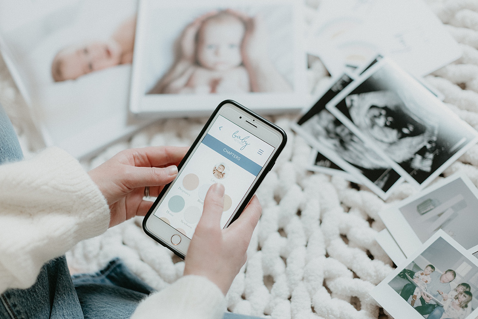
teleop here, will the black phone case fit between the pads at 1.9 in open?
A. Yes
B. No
B.
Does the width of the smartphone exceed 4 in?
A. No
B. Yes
A.
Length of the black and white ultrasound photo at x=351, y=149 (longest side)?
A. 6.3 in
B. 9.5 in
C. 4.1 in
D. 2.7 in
C.
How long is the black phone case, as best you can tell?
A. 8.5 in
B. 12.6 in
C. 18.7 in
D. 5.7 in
D.
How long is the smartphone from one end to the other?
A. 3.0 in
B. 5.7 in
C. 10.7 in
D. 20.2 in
B.
